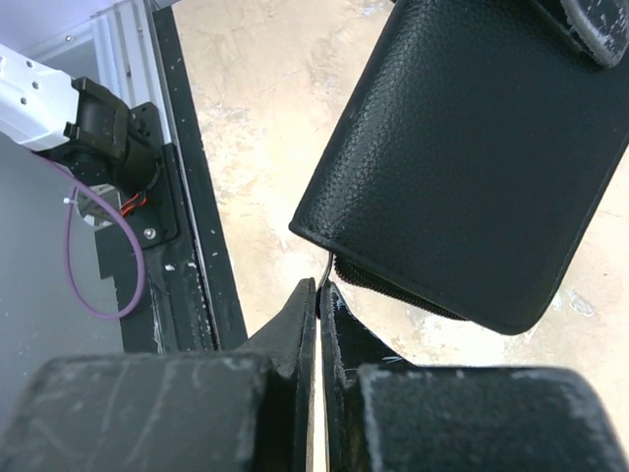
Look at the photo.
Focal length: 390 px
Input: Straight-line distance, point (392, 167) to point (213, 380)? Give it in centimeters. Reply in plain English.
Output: Taking depth into account, point (392, 167) and point (213, 380) are 10.4 cm apart.
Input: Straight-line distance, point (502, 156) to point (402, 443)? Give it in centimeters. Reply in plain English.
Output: Taking depth into account, point (502, 156) and point (402, 443) are 12.8 cm apart.
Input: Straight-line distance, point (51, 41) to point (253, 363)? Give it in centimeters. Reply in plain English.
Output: Taking depth into account, point (51, 41) and point (253, 363) are 76.7 cm apart.
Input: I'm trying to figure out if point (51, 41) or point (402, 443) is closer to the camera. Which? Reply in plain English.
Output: Of point (51, 41) and point (402, 443), the camera is closer to point (402, 443).
